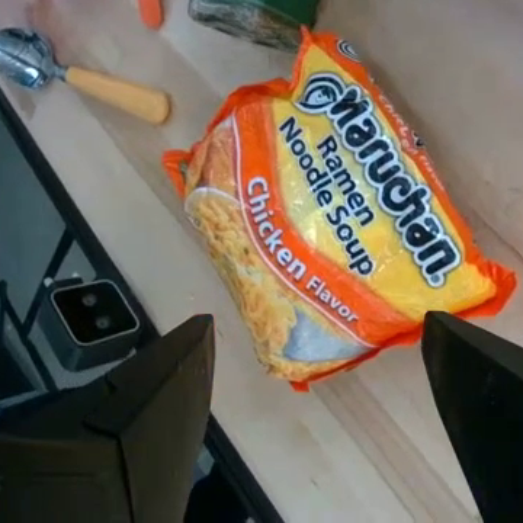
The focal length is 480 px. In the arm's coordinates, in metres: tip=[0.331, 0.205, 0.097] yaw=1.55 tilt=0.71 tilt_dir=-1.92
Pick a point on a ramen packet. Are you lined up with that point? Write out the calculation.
Ramen packet: pixel (329, 218)
Where the gripper would land if lowered straight down: (446, 288)
Offset right in the picture ≈ -0.043 m
Offset up in the picture ≈ 0.023 m
Picture right, in the arm's axes = (cos(yaw), sin(yaw)) = (cos(1.55), sin(1.55)) = (0.021, 1.000)
Picture up, in the arm's axes = (-sin(yaw), cos(yaw)) = (-1.000, 0.021)
Move = offset right × picture right + offset up × picture up = -0.043 × (0.021, 1.000) + 0.023 × (-1.000, 0.021) = (-0.024, -0.043) m
Target = tip + move = (0.331, 0.205) + (-0.024, -0.043) = (0.307, 0.162) m
Length of the move = √((-0.024)² + (-0.043)²) = 0.049 m
Lined up (within 0.02 m)? 0.049 ≥ 0.02, so no
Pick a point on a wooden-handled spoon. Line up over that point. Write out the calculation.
Wooden-handled spoon: pixel (83, 80)
Where the gripper would land if lowered straight down: (446, 288)
Offset right in the picture ≈ -0.252 m
Offset up in the picture ≈ 0.105 m
Picture right, in the arm's axes = (cos(yaw), sin(yaw)) = (cos(1.55), sin(1.55)) = (0.021, 1.000)
Picture up, in the arm's axes = (-sin(yaw), cos(yaw)) = (-1.000, 0.021)
Move = offset right × picture right + offset up × picture up = -0.252 × (0.021, 1.000) + 0.105 × (-1.000, 0.021) = (-0.110, -0.250) m
Target = tip + move = (0.331, 0.205) + (-0.110, -0.250) = (0.221, -0.045) m
Length of the move = √((-0.110)² + (-0.250)²) = 0.273 m
Lined up to begin with (within 0.02 m)? 0.273 ≥ 0.02, so no
